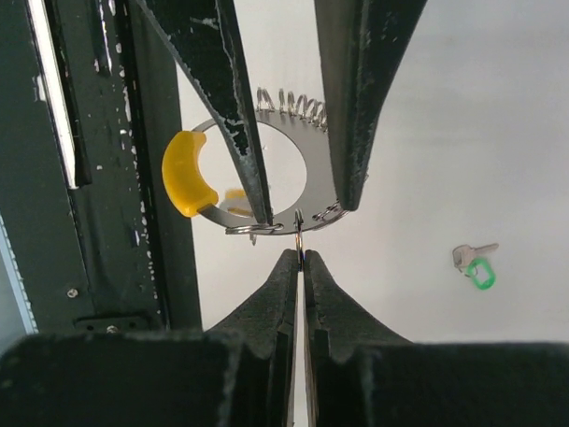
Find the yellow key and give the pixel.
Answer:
(186, 176)

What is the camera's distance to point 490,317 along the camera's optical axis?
0.463 m

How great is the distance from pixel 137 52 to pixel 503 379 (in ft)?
1.157

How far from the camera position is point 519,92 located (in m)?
0.360

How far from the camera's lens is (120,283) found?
39.4 cm

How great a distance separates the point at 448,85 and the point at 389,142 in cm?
7.2

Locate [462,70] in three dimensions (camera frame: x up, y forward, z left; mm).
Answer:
(127, 348, -158)

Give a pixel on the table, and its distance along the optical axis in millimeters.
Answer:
(560, 129), 379 millimeters

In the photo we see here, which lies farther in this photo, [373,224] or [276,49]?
[373,224]

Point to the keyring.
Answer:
(323, 171)

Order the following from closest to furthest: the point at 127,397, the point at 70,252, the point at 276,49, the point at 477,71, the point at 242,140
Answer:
the point at 127,397
the point at 242,140
the point at 276,49
the point at 477,71
the point at 70,252

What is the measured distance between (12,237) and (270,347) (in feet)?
1.247

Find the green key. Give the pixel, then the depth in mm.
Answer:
[477, 272], 433 mm

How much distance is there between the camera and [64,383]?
0.032 m

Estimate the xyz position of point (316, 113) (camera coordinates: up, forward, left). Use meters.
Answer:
(0.085, 0.342, -0.028)

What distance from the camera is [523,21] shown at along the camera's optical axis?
336mm

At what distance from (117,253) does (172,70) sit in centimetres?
17.4

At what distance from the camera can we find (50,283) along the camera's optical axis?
385 mm

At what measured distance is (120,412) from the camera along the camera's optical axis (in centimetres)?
3.1

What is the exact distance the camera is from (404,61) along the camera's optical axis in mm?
340

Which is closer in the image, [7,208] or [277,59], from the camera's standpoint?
[277,59]
